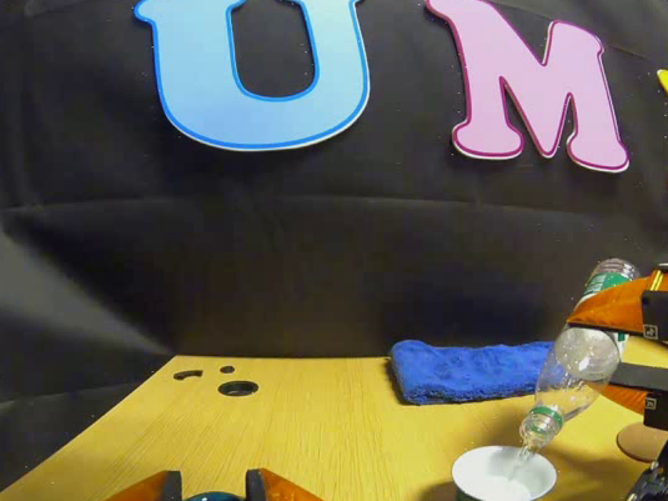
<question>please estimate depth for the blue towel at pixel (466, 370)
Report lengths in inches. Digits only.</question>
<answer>22.0</answer>
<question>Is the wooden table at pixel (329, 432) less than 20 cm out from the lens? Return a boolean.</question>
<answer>False</answer>
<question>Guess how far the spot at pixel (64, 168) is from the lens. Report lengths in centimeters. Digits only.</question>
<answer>49.6</answer>
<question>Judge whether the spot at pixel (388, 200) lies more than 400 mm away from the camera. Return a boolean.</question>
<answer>True</answer>
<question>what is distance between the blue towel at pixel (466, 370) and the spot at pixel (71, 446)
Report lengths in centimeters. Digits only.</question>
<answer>52.8</answer>
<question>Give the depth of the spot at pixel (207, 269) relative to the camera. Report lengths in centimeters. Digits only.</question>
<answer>58.2</answer>
